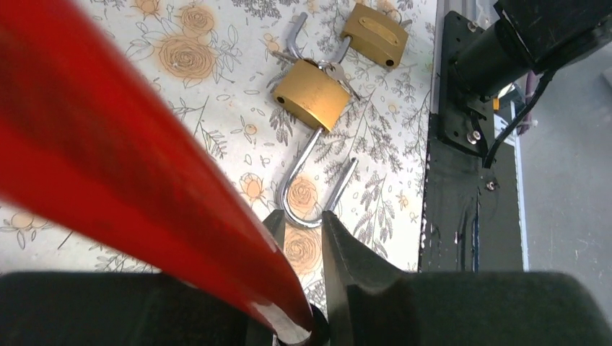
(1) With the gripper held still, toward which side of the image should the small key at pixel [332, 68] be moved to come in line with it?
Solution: Left.
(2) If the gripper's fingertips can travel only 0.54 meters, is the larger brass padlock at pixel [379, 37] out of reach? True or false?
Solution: False.
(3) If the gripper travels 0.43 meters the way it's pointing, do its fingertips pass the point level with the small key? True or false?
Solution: True.
